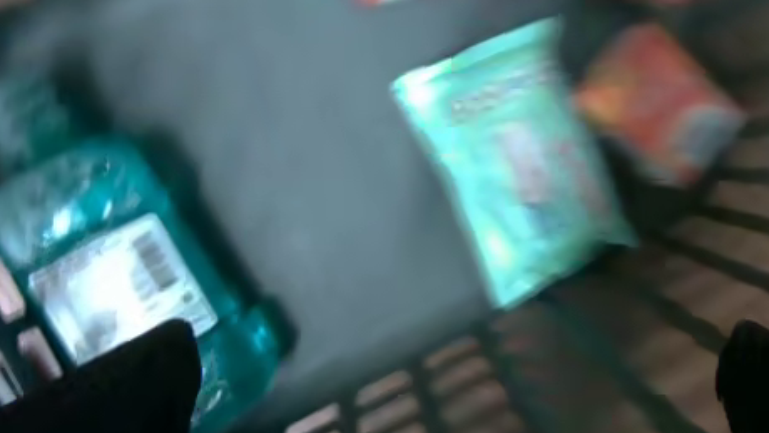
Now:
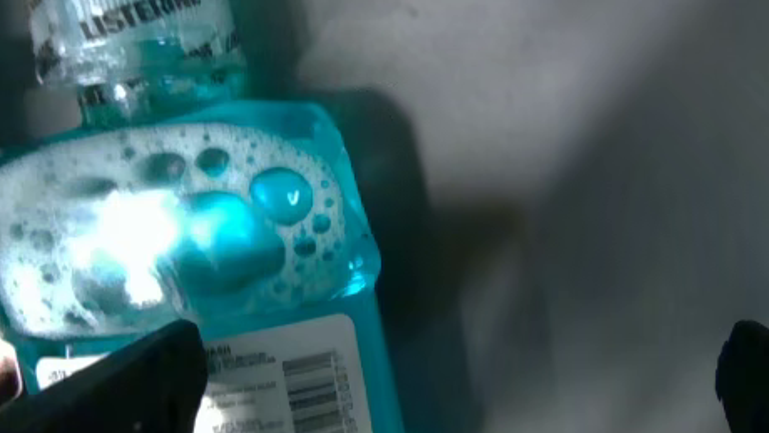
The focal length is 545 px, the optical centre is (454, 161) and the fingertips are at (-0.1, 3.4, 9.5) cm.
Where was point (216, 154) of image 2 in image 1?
[74, 162]
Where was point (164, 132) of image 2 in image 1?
[55, 165]
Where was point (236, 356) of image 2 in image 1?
[108, 244]
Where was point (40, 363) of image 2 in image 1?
[29, 282]
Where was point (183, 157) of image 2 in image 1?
[65, 172]
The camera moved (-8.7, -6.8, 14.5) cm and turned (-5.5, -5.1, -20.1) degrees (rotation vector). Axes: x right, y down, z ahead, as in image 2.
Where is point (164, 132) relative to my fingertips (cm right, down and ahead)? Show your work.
Same point in image 1: (55, 165)
Lens distortion: small
With the camera's turn undone = (55, 165) rotated by (5.5, 5.1, 20.1) degrees = (149, -9)
Disparity in y = -9 − 132 = -141 px
Pixels from centre = -9 − 161 = -170 px
Depth = (focal length × move down − pixels from centre × move ahead) / disparity = (545 × (-6.8) − (-170) × 14.5) / (-141) = (-3706 − (-2465)) / (-141) = -1241 / (-141) = 8.8 cm
Right of the camera = (x − centre x) × depth / focal length = (164 − 454) × 8.8 / 545 = -4.7 cm
Down from the camera = (y − centre y) × depth / focal length = (132 − 161) × 8.8 / 545 = -0.5 cm
Offset = (right, down, depth) − fingertips = (-4.7, -0.5, 8.8) − (-0.1, 3.4, 9.5) = (-4.6, -3.9, -0.7) cm
Between the fingers? no
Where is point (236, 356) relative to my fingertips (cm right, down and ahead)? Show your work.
Same point in image 1: (108, 244)
Lens distortion: small
With the camera's turn undone = (108, 244) rotated by (5.5, 5.1, 20.1) degrees = (174, 80)
Disparity in y = 80 − 356 = -276 px
Pixels from centre = 80 − 161 = -81 px
Depth = (focal length × move down − pixels from centre × move ahead) / disparity = (545 × (-6.8) − (-81) × 14.5) / (-276) = (-3706 − (-1174.5)) / (-276) = -2531.5 / (-276) = 9.2 cm
Right of the camera = (x − centre x) × depth / focal length = (236 − 454) × 9.2 / 545 = -3.7 cm
Down from the camera = (y − centre y) × depth / focal length = (356 − 161) × 9.2 / 545 = 3.3 cm
Offset = (right, down, depth) − fingertips = (-3.7, 3.3, 9.2) − (-0.1, 3.4, 9.5) = (-3.6, -0.1, -0.3) cm
Between the fingers? maybe
